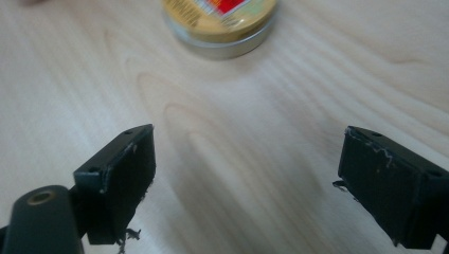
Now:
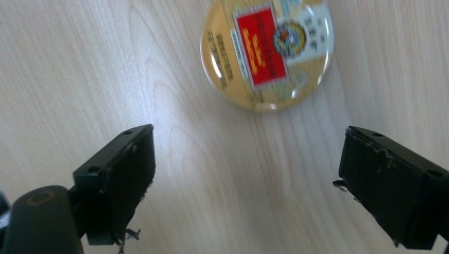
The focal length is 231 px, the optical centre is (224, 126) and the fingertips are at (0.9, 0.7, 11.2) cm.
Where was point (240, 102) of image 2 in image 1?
[215, 31]
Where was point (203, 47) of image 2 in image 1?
[164, 7]
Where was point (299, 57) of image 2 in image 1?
out of view
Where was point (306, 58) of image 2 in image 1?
out of view
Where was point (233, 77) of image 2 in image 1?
[200, 16]
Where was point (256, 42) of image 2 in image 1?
out of view
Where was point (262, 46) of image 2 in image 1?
out of view
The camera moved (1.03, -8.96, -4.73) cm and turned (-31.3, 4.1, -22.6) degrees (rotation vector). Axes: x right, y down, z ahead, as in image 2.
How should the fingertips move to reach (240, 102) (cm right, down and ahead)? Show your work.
Match in image 1: (215, 31)
Lens distortion: small
With the camera's turn undone = (215, 31) rotated by (31.3, -4.1, 22.6) degrees = (281, -180)
Parallax in y = -180 - 102 = -282 px
Pixels from centre = -180 - 126 = -306 px
Depth = (focal length × move down - pixels from centre × move ahead) / parallax = (231 × (-8.96) - (-306) × (-4.73)) / (-282) = (-2069.76 - 1447.38) / (-282) = -3517.14 / (-282) = 12.5 cm
Right of the camera = (x - centre x) × depth / focal length = (240 - 224) × 12.5 / 231 = 0.9 cm
Down from the camera = (y - centre y) × depth / focal length = (102 - 126) × 12.5 / 231 = -1.3 cm
Offset = (right, down, depth) - fingertips = (0.9, -1.3, 12.5) - (0.9, 0.7, 11.2) = (0.0, -2.0, 1.3) cm
Between the fingers? no
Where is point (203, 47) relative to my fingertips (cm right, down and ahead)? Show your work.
Match in image 1: (164, 7)
Lens distortion: small
With the camera's turn undone = (164, 7) rotated by (31.3, -4.1, 22.6) degrees = (222, -294)
Parallax in y = -294 - 47 = -341 px
Pixels from centre = -294 - 126 = -420 px
Depth = (focal length × move down - pixels from centre × move ahead) / parallax = (231 × (-8.96) - (-420) × (-4.73)) / (-341) = (-2069.76 - 1986.6) / (-341) = -4056.36 / (-341) = 11.9 cm
Right of the camera = (x - centre x) × depth / focal length = (203 - 224) × 11.9 / 231 = -1.1 cm
Down from the camera = (y - centre y) × depth / focal length = (47 - 126) × 11.9 / 231 = -4.1 cm
Offset = (right, down, depth) - fingertips = (-1.1, -4.1, 11.9) - (0.9, 0.7, 11.2) = (-2.0, -4.8, 0.7) cm
Between the fingers? no
